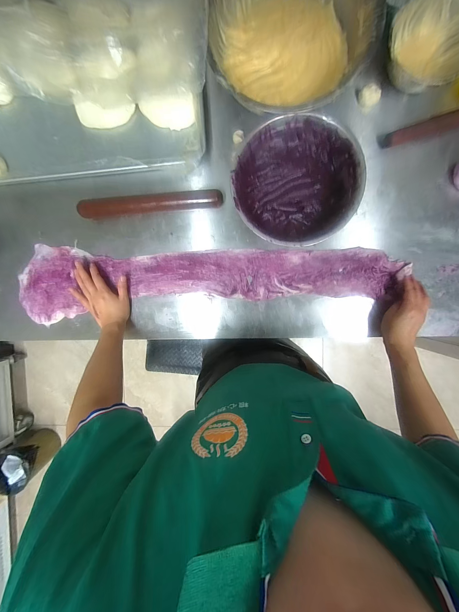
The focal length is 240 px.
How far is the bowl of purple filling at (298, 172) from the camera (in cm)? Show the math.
Opposite edges: (230, 180), (366, 180)
Actual size: about 28.2 cm
Apparent size = 366 - 230 = 136 px
Depth = focal length * actual size / apparent size = 240 * 28.2 / 136 = 49.8 cm
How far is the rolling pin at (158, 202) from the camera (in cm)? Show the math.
Opposite edges: (76, 211), (223, 196)
Actual size: about 33.1 cm
Apparent size = sqrt((223 - 76)^2 + (211 - 196)^2) = 148 px
Depth = focal length * actual size / apparent size = 240 * 33.1 / 148 = 53.7 cm
